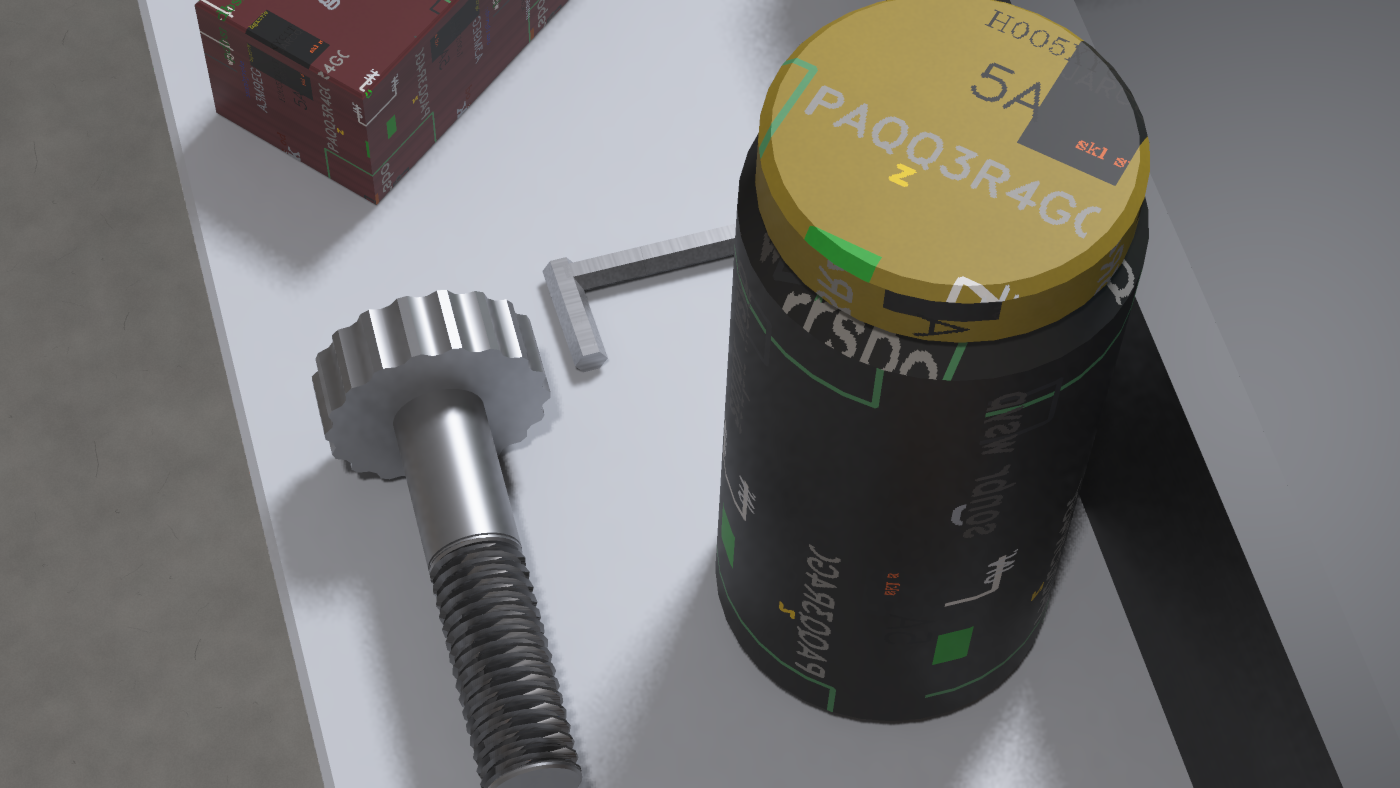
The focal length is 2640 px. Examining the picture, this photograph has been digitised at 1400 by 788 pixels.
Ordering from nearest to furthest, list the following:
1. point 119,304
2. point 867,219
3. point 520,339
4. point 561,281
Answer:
1. point 867,219
2. point 520,339
3. point 561,281
4. point 119,304

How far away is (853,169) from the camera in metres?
0.43

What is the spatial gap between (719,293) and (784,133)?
17.0 centimetres

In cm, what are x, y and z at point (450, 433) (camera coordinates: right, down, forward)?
(-5.1, 0.8, 53.9)

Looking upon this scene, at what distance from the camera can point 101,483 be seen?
1.33 m

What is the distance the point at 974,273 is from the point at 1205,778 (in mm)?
157

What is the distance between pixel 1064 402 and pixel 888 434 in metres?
0.03

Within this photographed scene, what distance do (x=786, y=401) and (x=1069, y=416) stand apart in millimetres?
49

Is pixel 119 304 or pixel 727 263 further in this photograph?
pixel 119 304

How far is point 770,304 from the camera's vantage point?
441 mm

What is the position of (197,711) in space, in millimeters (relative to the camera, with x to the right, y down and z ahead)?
(-240, 152, 1262)

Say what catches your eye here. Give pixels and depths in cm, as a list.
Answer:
- jar (921, 346): 43.0 cm
- hex key (617, 270): 59.7 cm

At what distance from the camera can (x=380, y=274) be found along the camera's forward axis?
0.60 metres

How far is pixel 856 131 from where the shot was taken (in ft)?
1.42

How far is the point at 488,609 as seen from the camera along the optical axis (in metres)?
0.52

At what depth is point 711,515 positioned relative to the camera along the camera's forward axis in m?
0.57

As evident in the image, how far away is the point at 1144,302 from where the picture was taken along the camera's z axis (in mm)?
511

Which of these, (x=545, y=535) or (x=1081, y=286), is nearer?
(x=1081, y=286)
